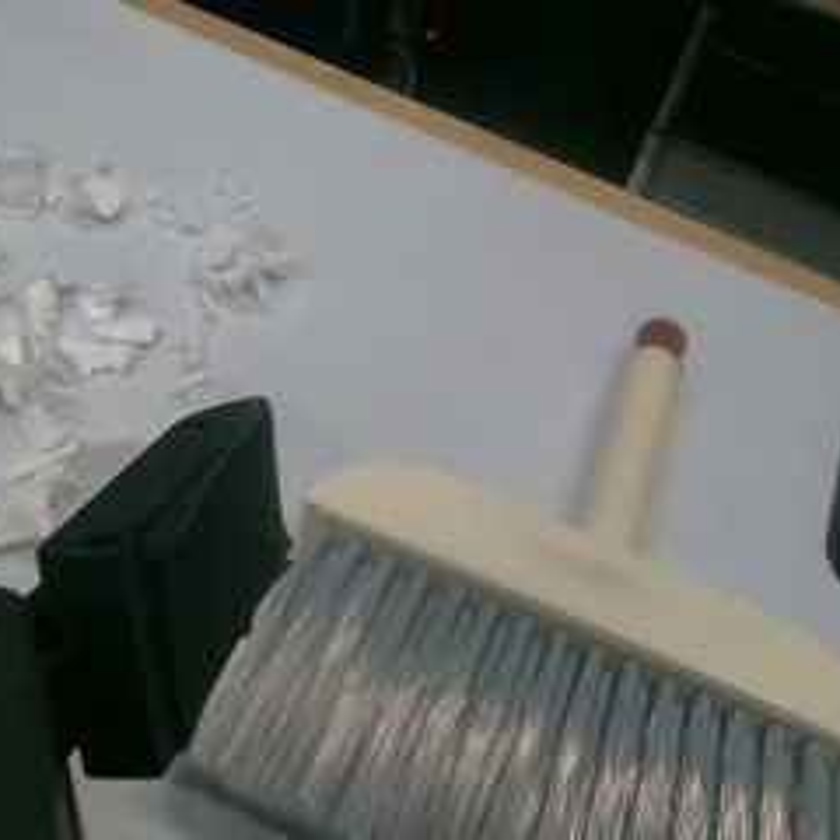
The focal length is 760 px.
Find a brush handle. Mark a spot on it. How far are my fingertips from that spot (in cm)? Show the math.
Where the fingertips would meet: pixel (555, 464), depth ≈ 11.2 cm
Brush handle: pixel (635, 439), depth ≈ 28.2 cm
Forward = object depth - fingertip depth = 28.2 - 11.2 = 17.0 cm
Right of the fingertips ≈ 4.3 cm
Down from the fingertips ≈ 0.1 cm
Straight-line distance = √(forward² + right² + down²) = √(17.0² + 4.3² + 0.1²) = 17.5 cm
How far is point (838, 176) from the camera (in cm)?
152.1
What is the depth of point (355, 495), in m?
0.208
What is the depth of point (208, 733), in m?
0.166
